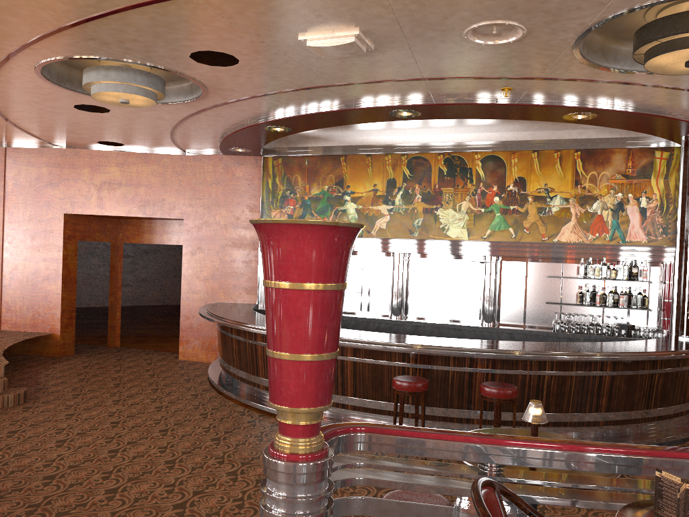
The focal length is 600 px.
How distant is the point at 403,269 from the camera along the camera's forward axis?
368 inches

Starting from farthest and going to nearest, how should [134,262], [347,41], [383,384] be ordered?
[134,262], [383,384], [347,41]

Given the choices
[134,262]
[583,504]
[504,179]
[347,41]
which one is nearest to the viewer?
[583,504]

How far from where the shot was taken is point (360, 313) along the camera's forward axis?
9748 mm

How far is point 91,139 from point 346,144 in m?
4.07

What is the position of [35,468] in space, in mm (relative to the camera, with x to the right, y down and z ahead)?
(-2644, 1722, 5103)

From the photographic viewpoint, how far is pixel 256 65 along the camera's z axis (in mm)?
5397

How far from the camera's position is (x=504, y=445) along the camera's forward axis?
2173mm

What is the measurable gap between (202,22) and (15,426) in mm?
4589

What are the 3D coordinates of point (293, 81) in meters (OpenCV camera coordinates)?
(-0.50, -1.82, 5.84)

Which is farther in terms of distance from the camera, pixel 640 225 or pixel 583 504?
pixel 640 225

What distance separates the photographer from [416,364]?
6224 mm

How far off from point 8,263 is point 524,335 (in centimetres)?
861

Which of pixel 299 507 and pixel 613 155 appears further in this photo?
pixel 613 155

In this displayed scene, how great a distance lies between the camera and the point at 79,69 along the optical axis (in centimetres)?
645

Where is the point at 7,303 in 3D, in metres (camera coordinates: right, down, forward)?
(-5.83, 0.63, 10.31)

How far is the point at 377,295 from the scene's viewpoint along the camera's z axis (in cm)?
965

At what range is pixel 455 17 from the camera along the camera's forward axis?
415 centimetres

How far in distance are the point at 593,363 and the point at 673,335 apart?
94.8 inches

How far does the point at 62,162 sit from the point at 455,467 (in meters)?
9.79

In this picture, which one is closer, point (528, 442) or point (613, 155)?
point (528, 442)

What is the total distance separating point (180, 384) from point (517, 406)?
186 inches

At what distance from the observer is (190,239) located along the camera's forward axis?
10.3 meters
